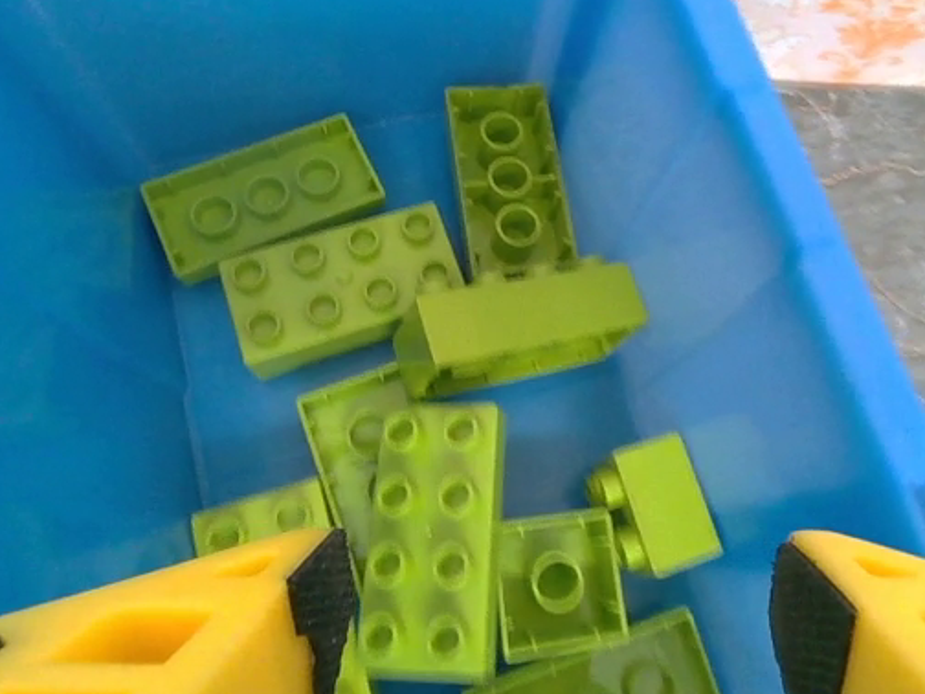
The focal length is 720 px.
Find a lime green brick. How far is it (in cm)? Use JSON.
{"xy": [428, 584], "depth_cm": 17.3}
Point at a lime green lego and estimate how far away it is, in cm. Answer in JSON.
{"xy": [281, 186], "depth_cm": 21.7}
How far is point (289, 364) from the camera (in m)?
0.203
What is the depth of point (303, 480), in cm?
20.3
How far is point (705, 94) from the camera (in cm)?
14.3
